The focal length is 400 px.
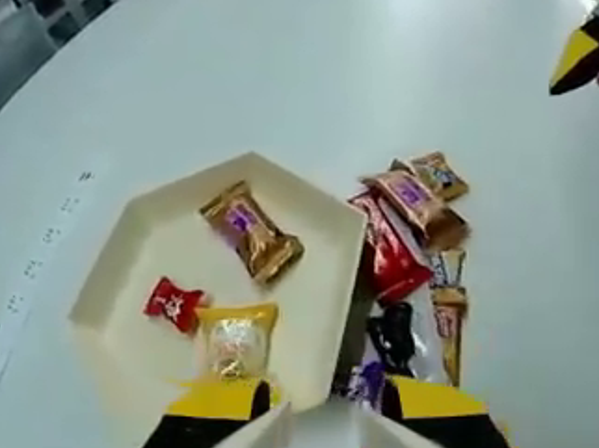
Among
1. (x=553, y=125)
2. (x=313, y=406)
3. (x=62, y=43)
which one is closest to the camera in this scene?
(x=313, y=406)

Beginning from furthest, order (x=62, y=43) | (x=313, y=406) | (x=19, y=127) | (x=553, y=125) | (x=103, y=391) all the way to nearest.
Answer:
(x=62, y=43) > (x=19, y=127) > (x=553, y=125) > (x=103, y=391) > (x=313, y=406)

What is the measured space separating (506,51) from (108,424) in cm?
50.1

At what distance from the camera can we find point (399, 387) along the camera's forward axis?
9.7 centimetres

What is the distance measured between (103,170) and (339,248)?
297 millimetres

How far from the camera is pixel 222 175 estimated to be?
11.74 inches

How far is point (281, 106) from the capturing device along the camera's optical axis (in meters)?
0.380

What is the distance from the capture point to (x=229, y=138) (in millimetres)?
370

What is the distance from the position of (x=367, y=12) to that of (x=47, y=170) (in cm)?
48.5

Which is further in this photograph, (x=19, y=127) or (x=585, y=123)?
(x=19, y=127)

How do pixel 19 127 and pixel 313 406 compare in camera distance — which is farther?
pixel 19 127

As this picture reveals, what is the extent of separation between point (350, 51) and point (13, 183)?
49.8cm

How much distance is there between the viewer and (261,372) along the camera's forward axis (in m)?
0.212

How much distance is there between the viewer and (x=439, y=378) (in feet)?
0.600

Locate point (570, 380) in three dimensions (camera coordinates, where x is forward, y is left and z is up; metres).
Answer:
(0.169, -0.149, -0.090)

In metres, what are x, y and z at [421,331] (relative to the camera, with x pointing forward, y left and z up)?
(0.201, -0.065, -0.059)

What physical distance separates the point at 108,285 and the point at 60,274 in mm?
92

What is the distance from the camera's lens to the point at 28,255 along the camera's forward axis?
35.0 cm

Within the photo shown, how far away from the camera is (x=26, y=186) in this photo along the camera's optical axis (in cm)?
43.9

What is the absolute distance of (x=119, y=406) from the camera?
20.0 centimetres

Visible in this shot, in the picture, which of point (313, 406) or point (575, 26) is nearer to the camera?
point (313, 406)

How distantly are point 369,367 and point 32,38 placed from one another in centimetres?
187.3

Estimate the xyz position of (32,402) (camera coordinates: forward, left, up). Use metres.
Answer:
(0.242, 0.219, -0.147)
